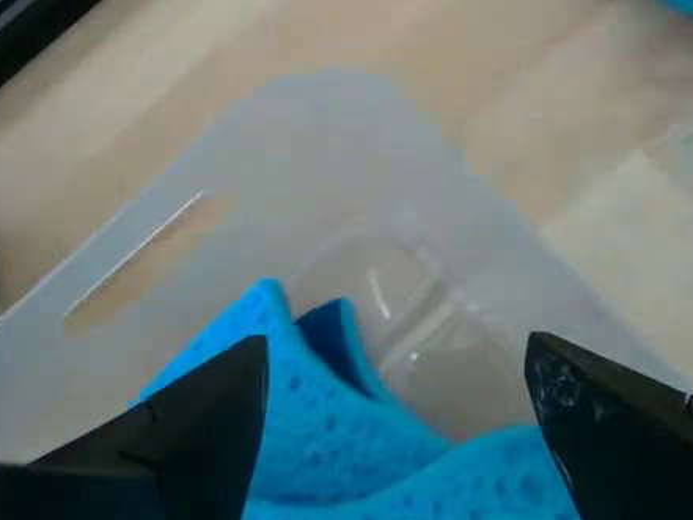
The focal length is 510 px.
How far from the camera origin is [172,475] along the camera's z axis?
63mm

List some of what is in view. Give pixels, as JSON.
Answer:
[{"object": "blue sponge", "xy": [357, 429]}, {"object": "clear bin", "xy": [308, 178]}]

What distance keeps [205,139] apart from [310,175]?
0.051 m

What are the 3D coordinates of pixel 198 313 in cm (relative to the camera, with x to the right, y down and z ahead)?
(-5.8, 2.1, 19.9)

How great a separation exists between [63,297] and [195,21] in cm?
13.5

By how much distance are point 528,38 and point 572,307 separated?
0.335 ft

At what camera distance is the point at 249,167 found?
0.208 metres

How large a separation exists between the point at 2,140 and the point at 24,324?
0.091m

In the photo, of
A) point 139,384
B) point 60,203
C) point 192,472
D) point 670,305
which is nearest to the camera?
point 192,472

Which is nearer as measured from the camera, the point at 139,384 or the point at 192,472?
the point at 192,472

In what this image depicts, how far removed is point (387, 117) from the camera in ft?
0.653

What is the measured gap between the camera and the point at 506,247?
0.586 feet

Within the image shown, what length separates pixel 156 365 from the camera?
0.199 m

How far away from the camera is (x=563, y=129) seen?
0.182 meters

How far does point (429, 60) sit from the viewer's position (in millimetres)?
200

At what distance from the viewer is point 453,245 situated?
0.183 meters

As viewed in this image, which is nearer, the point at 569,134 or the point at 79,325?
the point at 569,134

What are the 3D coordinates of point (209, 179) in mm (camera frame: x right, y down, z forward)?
(-57, -33, 211)
